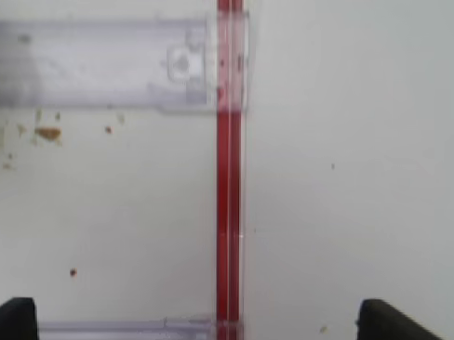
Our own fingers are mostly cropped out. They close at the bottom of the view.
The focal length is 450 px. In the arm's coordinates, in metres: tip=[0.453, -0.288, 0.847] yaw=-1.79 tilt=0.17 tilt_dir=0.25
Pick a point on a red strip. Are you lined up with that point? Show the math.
Red strip: at (229, 185)
Where the gripper would land: (211, 240)
Error right in the picture ≈ 0.007 m
Error up in the picture ≈ 0.025 m
Picture right, in the arm's axes = (cos(yaw), sin(yaw)) = (cos(-1.79), sin(-1.79)) = (-0.217, -0.976)
Picture up, in the arm's axes = (-sin(yaw), cos(yaw)) = (0.976, -0.217)
Move = error right * picture right + error up * picture up = 0.007 * (-0.217, -0.976) + 0.025 * (0.976, -0.217) = (0.023, -0.012) m
Target = tip + move = (0.453, -0.288) + (0.023, -0.012) = (0.476, -0.300) m
Length of the move = sqrt(0.023^2 + (-0.012)^2) = 0.026 m
Lined up (within 0.02 m)? 0.026 >= 0.02, so no
